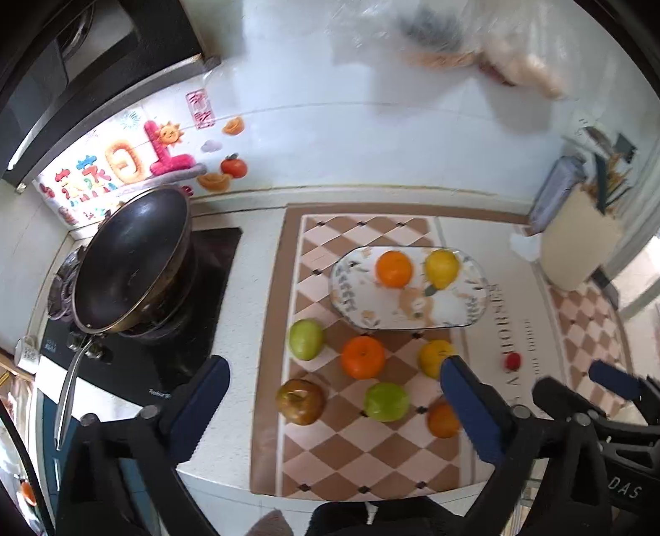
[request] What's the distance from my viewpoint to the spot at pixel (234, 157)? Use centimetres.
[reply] 46.6cm
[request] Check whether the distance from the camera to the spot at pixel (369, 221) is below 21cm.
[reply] No
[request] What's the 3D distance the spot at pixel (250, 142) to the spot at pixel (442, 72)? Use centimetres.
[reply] 37.0cm
